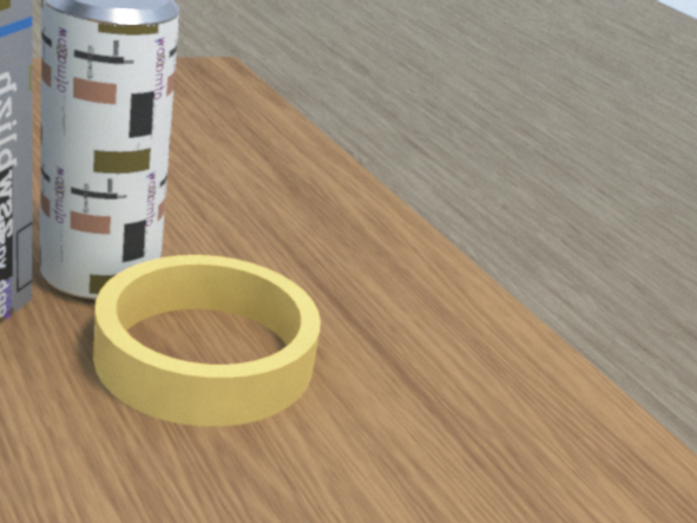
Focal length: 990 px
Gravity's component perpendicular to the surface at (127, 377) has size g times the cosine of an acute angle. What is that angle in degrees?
90 deg
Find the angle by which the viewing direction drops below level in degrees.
29 deg
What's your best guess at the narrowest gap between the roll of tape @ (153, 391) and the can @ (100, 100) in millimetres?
5mm
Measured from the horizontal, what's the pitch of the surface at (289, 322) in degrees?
90 deg
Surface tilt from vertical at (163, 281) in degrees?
0 deg
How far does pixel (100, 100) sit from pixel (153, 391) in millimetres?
117mm
